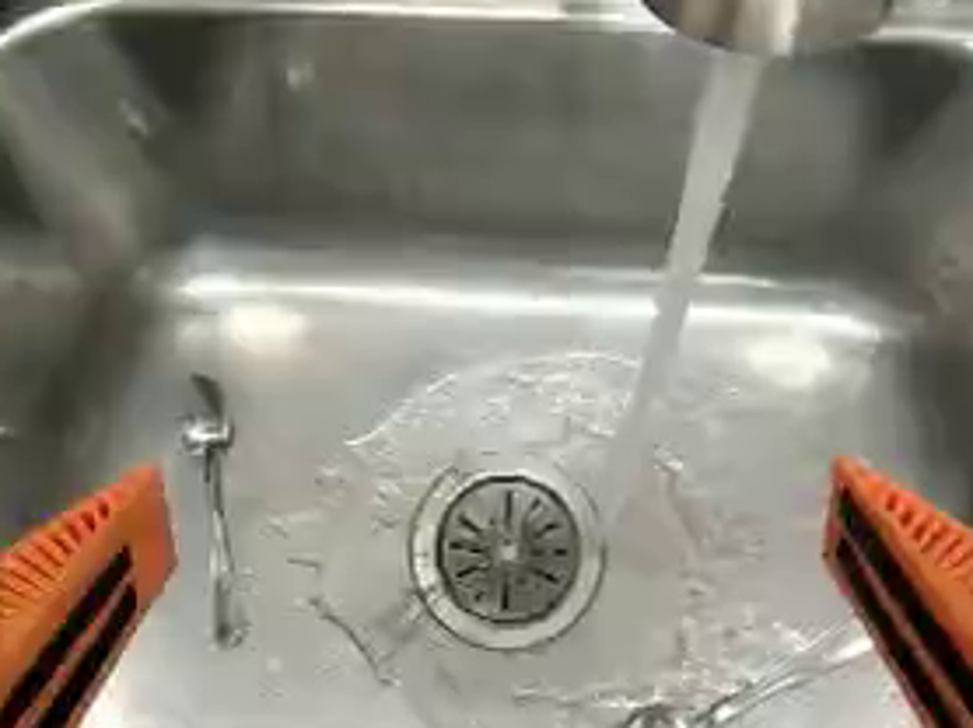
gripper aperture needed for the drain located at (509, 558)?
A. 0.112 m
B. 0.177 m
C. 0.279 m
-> A
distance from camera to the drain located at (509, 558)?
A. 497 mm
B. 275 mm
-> A
